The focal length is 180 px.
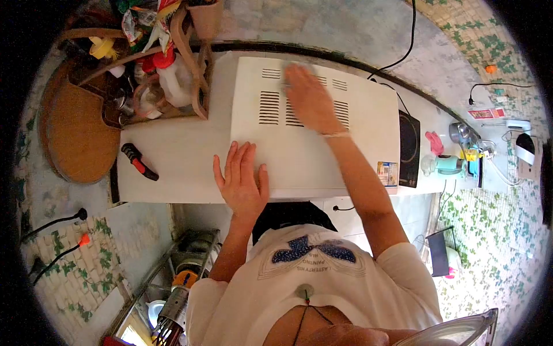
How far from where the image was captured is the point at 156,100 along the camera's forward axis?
459 mm

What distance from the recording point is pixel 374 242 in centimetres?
28.5

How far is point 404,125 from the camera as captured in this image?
698 mm

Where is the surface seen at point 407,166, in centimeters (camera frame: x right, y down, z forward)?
(59.0, -8.5, 69.9)

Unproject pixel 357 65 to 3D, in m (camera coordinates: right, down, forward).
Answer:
(0.329, -0.524, 0.612)

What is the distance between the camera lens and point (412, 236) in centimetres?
195.1

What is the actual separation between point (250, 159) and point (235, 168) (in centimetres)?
3.1

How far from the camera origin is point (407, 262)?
0.212 metres

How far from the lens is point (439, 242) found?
1426 mm

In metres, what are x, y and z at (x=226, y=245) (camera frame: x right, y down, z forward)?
(-0.123, 0.131, 0.351)

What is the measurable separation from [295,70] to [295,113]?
106 millimetres

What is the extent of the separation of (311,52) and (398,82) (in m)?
0.510

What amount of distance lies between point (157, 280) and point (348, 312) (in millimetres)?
928

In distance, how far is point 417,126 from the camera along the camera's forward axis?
704 millimetres

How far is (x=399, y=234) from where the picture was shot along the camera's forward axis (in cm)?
27.0

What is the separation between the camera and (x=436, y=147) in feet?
2.569
